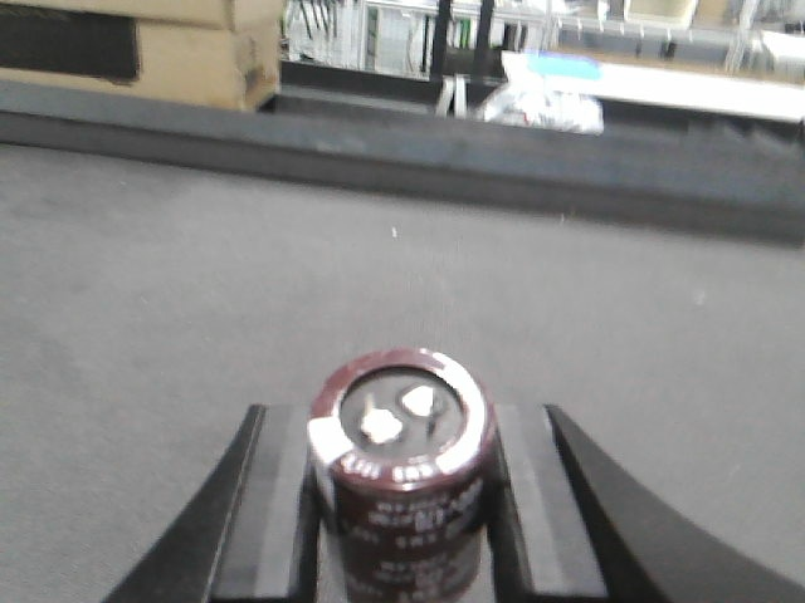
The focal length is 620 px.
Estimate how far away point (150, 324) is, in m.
0.496
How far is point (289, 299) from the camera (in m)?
0.556
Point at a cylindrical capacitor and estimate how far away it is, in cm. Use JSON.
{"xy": [400, 484], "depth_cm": 9.4}
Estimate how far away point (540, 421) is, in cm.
10.6
